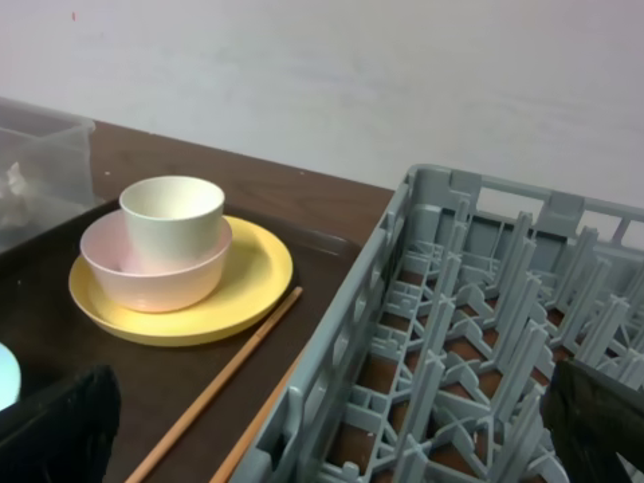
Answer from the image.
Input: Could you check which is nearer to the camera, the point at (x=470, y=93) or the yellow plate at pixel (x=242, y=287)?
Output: yellow plate at pixel (x=242, y=287)
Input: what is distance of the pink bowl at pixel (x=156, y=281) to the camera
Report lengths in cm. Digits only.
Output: 32.0
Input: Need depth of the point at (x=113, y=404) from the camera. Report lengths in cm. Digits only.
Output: 9.2
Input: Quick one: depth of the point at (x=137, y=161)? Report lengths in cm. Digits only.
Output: 62.5
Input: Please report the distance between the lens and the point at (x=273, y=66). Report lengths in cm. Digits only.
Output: 60.6
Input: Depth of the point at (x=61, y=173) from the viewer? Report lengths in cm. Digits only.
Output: 40.8
